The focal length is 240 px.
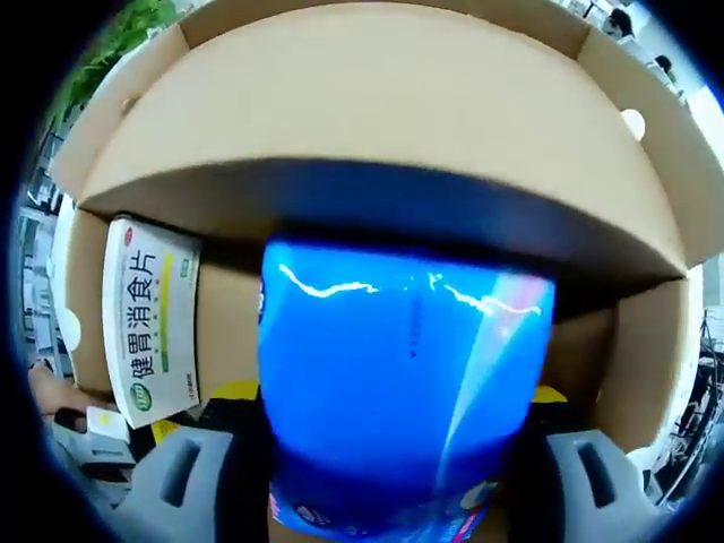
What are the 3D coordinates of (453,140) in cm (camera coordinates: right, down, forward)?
(1.1, -2.0, 3.0)

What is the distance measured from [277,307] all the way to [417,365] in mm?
42

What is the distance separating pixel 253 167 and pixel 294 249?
0.03 m

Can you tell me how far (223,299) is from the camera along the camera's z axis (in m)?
0.12

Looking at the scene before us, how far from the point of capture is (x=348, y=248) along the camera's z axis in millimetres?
64

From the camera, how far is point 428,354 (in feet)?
0.20

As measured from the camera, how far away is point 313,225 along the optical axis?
0.07m

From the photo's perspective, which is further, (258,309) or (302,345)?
(258,309)

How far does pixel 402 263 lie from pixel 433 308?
0.01 m

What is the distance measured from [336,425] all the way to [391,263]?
5.1cm

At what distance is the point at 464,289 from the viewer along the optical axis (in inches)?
2.38

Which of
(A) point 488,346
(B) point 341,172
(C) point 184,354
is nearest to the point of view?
(B) point 341,172

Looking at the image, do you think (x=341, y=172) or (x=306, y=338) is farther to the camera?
(x=306, y=338)

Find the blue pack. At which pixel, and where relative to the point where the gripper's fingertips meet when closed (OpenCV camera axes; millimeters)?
[396, 384], offset (-7, -26, -68)

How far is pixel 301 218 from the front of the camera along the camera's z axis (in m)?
0.06

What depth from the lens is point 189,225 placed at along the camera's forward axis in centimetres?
8.3

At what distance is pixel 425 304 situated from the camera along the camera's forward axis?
61 millimetres

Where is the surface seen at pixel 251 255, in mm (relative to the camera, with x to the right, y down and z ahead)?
(-72, -12, 121)
